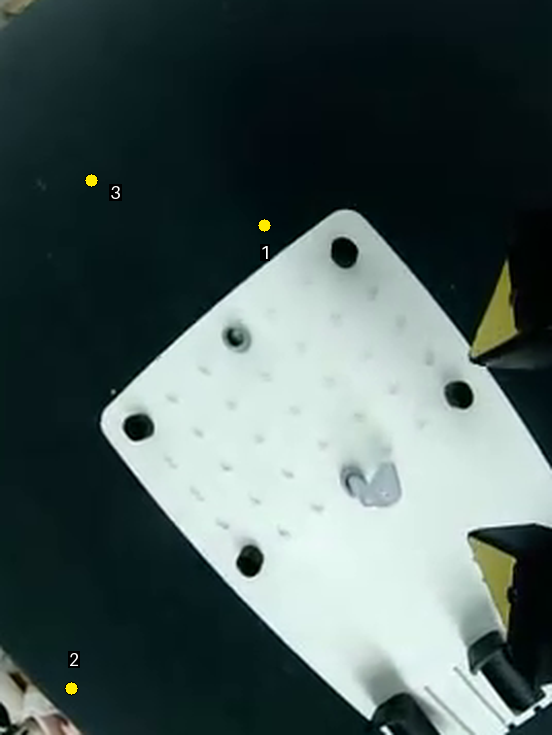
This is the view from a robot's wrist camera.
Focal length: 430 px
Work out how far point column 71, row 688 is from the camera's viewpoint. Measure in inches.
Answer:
It's 8.1 inches away.
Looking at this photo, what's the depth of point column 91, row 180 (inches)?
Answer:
The camera is 8.5 inches from point column 91, row 180.
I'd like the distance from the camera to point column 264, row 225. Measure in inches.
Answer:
8.0 inches or so.
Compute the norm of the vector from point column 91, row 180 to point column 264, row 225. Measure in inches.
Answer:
I get 4.2 inches.
